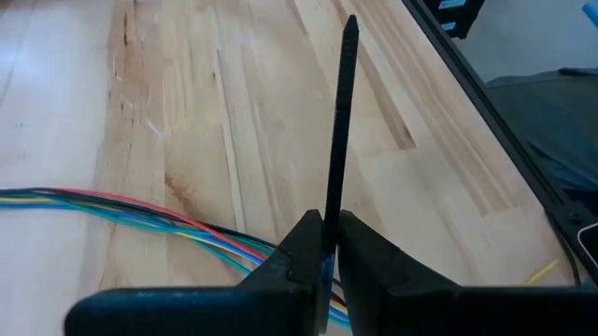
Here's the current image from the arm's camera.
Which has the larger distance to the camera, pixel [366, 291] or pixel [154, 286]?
Pixel [154, 286]
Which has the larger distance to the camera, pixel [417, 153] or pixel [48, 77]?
Pixel [48, 77]
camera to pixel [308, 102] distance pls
About 253 millimetres
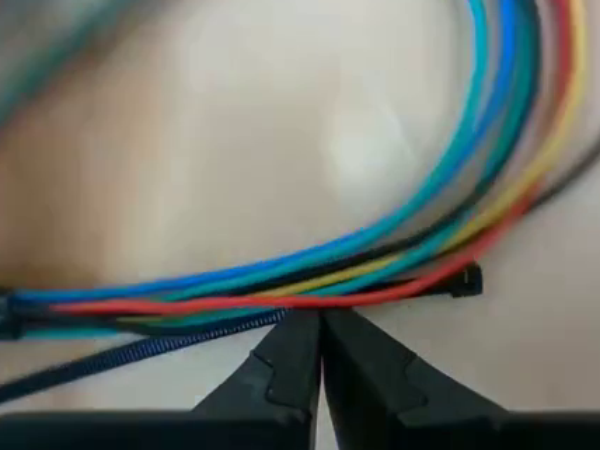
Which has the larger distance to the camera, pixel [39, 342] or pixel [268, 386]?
Pixel [39, 342]
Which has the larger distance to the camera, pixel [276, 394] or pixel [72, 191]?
Pixel [72, 191]
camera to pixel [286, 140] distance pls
About 114 millimetres
